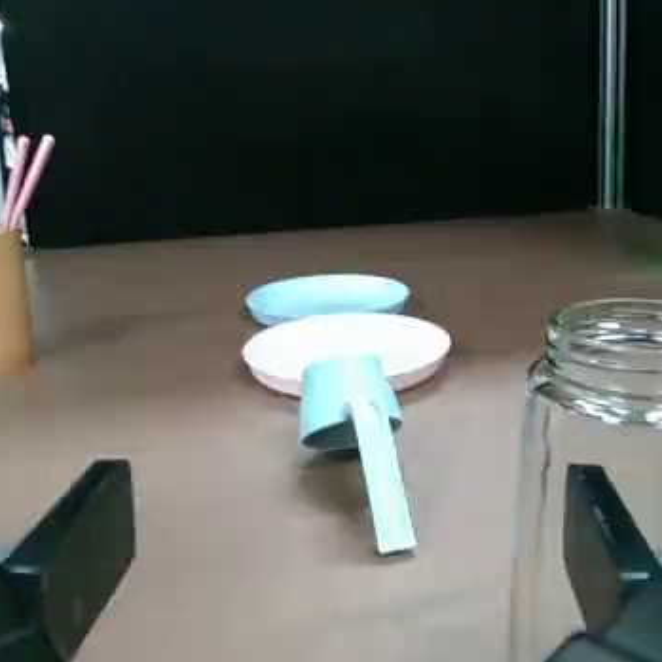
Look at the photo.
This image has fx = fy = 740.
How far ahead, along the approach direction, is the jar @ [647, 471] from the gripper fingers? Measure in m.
0.040 meters
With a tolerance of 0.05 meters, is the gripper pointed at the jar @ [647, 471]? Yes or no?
No
